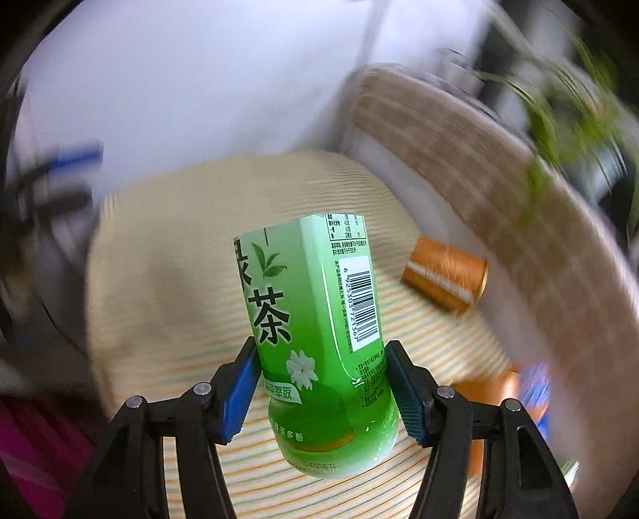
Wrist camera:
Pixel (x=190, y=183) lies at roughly 31 centimetres from the camera.
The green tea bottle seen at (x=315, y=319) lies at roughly 8 centimetres from the camera.
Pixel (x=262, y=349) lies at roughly 9 centimetres from the camera.
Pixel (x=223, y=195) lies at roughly 31 centimetres from the camera.
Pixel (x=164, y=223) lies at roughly 26 centimetres from the camera.
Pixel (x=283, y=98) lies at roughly 36 centimetres from the camera.
